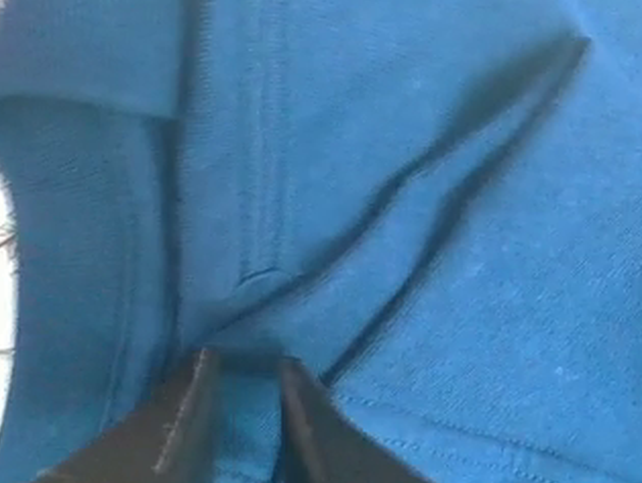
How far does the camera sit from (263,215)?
0.449 feet

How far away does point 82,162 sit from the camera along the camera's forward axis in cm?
12.8

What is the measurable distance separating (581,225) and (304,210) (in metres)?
0.06

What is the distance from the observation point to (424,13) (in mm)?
133

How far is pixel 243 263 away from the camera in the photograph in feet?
0.46

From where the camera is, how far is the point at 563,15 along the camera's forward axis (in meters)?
0.14

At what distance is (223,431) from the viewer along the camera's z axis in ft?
0.50

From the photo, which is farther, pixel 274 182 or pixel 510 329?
pixel 510 329

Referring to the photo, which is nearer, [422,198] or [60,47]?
[60,47]

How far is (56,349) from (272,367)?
40mm

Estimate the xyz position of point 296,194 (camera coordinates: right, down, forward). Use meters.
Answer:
(-0.004, -0.008, 0.138)

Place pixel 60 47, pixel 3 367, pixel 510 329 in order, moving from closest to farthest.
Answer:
pixel 60 47, pixel 3 367, pixel 510 329

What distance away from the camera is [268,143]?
0.13 meters

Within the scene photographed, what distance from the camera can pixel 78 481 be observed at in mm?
82

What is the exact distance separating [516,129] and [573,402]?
6.3cm

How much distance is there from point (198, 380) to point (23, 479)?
0.05m

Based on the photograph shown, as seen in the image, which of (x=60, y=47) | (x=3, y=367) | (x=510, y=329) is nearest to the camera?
(x=60, y=47)

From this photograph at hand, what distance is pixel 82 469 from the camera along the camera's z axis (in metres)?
0.09

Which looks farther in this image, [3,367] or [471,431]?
[471,431]

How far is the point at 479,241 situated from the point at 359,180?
0.03m

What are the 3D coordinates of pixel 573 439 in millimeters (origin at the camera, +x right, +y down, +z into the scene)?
(54, 43, 175)

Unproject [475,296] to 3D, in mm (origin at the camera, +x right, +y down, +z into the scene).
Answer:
(29, 11, 155)

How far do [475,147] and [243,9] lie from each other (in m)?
0.05
